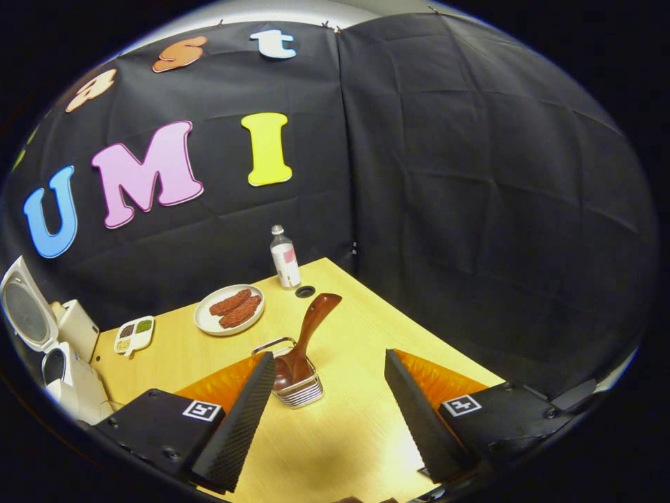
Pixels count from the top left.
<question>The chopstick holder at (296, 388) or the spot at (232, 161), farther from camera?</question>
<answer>The spot at (232, 161).</answer>
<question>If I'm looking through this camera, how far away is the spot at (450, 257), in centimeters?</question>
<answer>76.3 cm.</answer>
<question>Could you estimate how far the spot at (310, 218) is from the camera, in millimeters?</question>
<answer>897 mm.</answer>
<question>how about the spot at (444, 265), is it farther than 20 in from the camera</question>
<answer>Yes.</answer>
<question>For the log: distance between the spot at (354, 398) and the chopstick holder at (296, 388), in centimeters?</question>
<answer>11.2 cm.</answer>
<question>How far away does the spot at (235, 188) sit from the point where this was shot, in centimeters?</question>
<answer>67.3 cm.</answer>
